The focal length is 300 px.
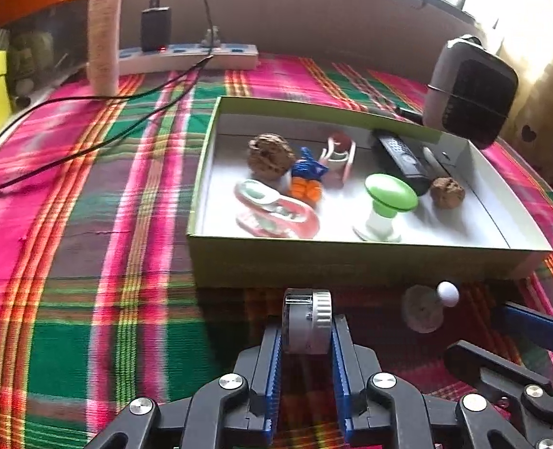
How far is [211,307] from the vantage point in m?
0.131

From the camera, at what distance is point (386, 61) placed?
1.857 feet

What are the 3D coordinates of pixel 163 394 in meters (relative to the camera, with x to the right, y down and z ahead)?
(-0.048, 0.068, 0.100)

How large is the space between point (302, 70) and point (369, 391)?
0.455 metres

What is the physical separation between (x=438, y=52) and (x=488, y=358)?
0.725 metres

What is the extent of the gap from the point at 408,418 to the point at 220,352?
0.274ft

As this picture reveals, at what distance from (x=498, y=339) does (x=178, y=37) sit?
0.654 m

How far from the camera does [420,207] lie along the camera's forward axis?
205 mm

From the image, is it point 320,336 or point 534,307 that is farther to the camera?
point 534,307

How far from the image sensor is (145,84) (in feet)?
1.049

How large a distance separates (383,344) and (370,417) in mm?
71

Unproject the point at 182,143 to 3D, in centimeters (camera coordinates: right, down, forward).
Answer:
(-7.5, -6.5, 22.2)

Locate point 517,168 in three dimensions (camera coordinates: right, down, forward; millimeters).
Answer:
(361, -95, 336)

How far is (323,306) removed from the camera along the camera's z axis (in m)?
0.106

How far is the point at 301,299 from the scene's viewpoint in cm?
10.9

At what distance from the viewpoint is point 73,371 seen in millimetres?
97

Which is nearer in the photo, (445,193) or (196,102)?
(445,193)

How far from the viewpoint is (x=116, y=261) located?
0.141 meters

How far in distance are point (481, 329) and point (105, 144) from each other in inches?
11.76

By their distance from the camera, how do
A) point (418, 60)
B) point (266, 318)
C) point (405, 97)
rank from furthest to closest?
point (418, 60), point (405, 97), point (266, 318)

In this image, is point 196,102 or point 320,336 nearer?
point 320,336

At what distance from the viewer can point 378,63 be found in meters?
0.569

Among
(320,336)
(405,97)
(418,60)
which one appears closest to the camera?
(320,336)
